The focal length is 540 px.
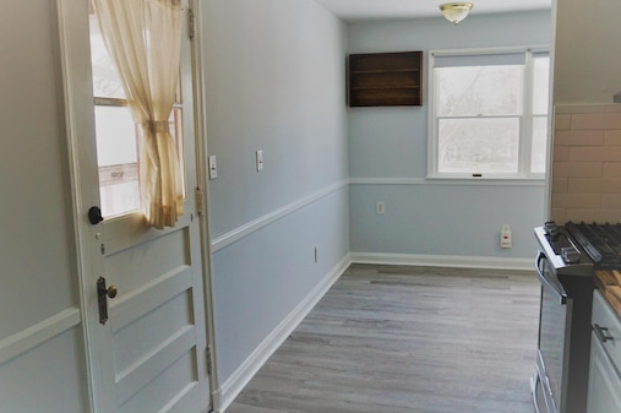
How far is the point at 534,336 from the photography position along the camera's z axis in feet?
12.2

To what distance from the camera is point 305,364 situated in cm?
338

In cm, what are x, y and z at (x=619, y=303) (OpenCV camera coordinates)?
(95, 30, 166)

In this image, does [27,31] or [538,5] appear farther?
[538,5]

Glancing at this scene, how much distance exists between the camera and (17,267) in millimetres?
1578

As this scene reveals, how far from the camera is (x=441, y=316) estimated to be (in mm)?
4155

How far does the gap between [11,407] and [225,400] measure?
146cm

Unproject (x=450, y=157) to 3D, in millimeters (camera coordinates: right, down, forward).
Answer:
(1427, -500, 5521)

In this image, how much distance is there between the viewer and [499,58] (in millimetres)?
5177

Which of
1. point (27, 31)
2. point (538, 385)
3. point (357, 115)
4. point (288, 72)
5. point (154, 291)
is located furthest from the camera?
point (357, 115)

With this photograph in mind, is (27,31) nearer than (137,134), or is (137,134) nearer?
(27,31)

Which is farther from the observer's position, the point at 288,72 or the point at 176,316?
the point at 288,72

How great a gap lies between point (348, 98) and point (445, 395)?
339 cm

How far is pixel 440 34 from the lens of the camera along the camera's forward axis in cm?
529

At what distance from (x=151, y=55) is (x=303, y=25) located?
2.23 meters

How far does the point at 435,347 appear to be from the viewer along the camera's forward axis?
3586mm

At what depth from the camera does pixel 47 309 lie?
1.69 meters

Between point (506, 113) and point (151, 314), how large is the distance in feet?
13.7

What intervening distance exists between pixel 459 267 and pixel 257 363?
9.54 ft

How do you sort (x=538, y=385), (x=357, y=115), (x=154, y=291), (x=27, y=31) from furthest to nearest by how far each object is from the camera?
(x=357, y=115), (x=538, y=385), (x=154, y=291), (x=27, y=31)

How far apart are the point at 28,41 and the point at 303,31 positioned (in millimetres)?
2788

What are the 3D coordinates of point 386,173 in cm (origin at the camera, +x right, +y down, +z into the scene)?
(79, -35, 566)

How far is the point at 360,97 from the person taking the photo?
5532 mm
